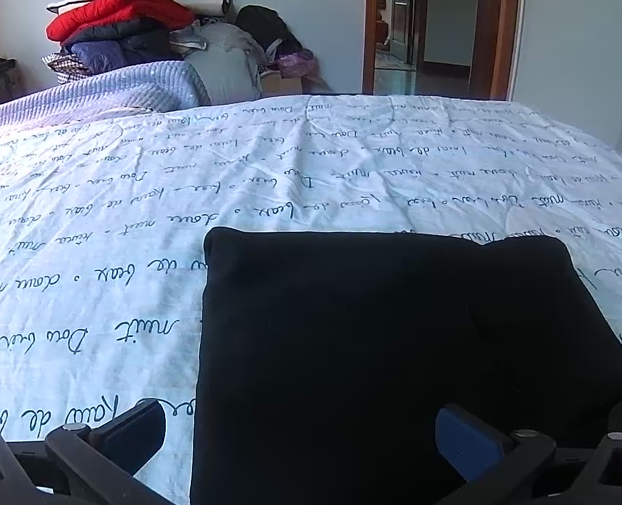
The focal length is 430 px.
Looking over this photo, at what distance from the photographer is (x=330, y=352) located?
0.237 meters

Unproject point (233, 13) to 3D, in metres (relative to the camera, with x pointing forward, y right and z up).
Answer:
(2.210, -0.445, 1.429)

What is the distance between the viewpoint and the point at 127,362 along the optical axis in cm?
23.7

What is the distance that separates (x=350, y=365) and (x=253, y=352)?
0.056m

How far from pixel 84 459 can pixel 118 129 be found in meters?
0.666

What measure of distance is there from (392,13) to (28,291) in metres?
4.482

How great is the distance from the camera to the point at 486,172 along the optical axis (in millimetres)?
461

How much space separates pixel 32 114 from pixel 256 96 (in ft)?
4.115

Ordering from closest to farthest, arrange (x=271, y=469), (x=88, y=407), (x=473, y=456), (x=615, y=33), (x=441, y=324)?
(x=473, y=456), (x=271, y=469), (x=88, y=407), (x=441, y=324), (x=615, y=33)

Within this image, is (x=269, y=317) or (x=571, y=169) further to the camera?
(x=571, y=169)

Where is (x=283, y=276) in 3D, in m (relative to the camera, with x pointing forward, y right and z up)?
(0.292, -0.019, -0.017)

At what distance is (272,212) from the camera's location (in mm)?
377

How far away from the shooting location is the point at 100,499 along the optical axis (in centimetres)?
6.1

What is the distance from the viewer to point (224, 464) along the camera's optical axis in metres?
0.178

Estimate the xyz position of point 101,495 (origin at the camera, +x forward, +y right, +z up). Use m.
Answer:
(0.061, -0.038, -0.043)

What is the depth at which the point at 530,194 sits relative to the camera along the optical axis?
42.1 cm

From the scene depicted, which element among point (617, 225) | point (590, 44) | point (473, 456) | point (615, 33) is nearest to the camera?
point (473, 456)

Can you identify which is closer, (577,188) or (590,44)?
(577,188)

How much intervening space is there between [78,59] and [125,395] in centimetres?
195.3

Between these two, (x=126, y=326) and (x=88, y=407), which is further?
(x=126, y=326)

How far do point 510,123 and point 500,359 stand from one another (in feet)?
1.754

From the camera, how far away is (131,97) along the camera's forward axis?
95.3cm

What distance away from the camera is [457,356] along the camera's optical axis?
23.1 centimetres
